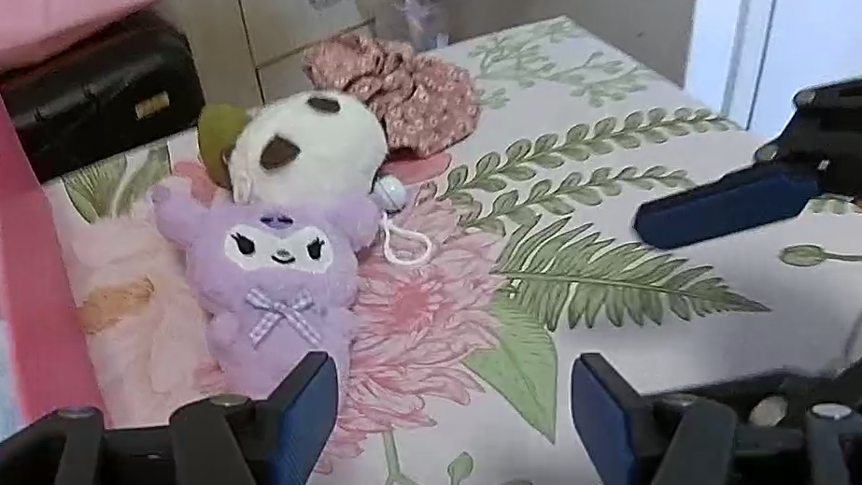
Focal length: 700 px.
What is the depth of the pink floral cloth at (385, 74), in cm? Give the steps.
Actual size ≈ 10.1 cm
Opposite edges: (340, 33), (458, 142)
Size in the image = √((458 − 340)² + (142 − 33)²) = 161 px
Distance from the camera = focal length × actual size ÷ size in the image = 700 × 10.1 ÷ 161 = 43.9 cm
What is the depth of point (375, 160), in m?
0.359
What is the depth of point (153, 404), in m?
0.285
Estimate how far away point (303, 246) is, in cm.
30.3
